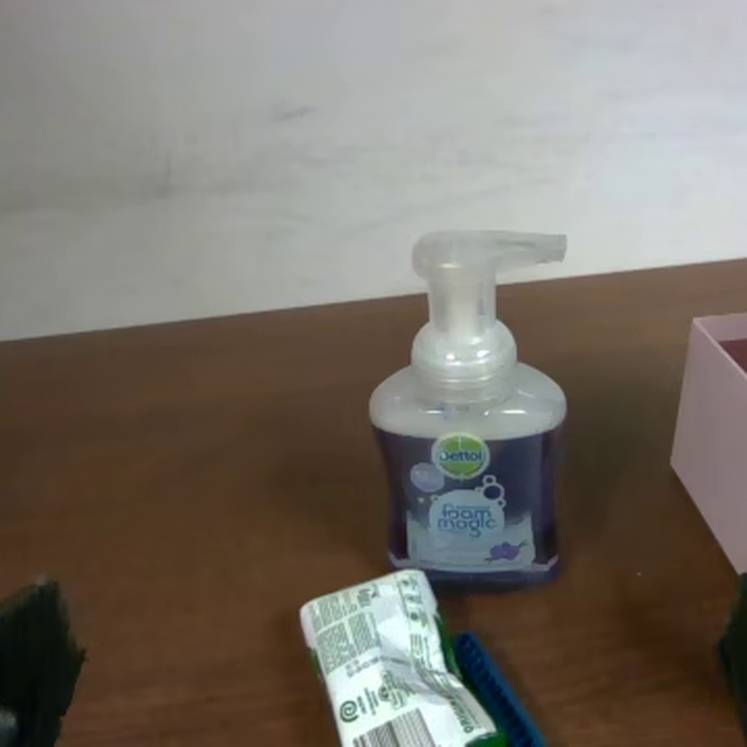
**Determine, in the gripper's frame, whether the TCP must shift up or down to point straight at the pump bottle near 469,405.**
down

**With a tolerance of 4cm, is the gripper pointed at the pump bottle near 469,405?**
no

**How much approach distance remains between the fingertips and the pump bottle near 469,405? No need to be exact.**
16cm

